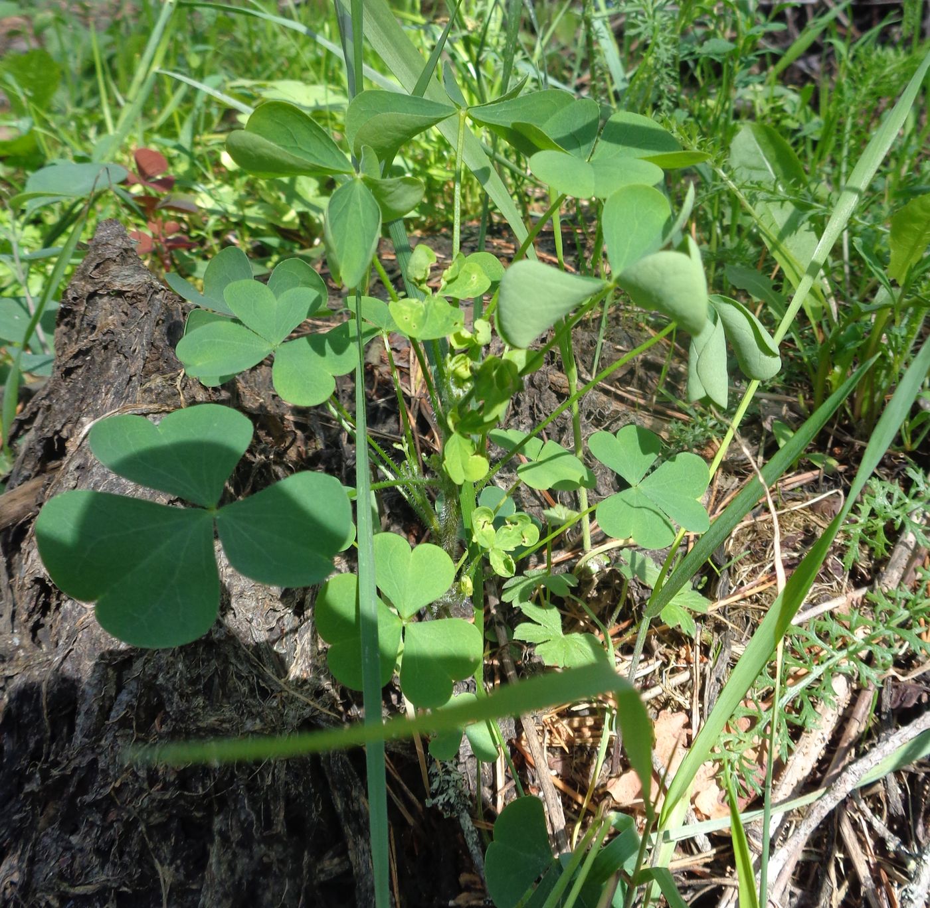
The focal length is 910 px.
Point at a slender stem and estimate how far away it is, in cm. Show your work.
Location: (580, 394)
Opposite edges: (483, 483), (673, 322)
Apparent size = √((673 - 483)² + (483 - 322)²) = 249 px
Physical size ≈ 4.3 cm
Distance from the camera = focal length × physical size / apparent size = 910 × 4.3 / 249 = 15.7 cm
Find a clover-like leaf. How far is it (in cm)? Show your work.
Location: (178, 541)
Opposite edges: (41, 552), (348, 499)
Apparent size = √((348 - 41)² + (552 - 499)²) = 312 px
Physical size ≈ 4.8 cm
Distance from the camera = focal length × physical size / apparent size = 910 × 4.8 / 312 = 14.0 cm
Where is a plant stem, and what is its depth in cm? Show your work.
Location: (458, 188)
Opposite edges: (454, 259), (462, 111)
Apparent size = √((462 - 454)² + (259 - 111)²) = 148 px
Physical size ≈ 2.7 cm
Distance from the camera = focal length × physical size / apparent size = 910 × 2.7 / 148 = 16.6 cm
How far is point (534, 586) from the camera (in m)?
0.194
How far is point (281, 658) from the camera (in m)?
0.177
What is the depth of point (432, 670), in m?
0.154
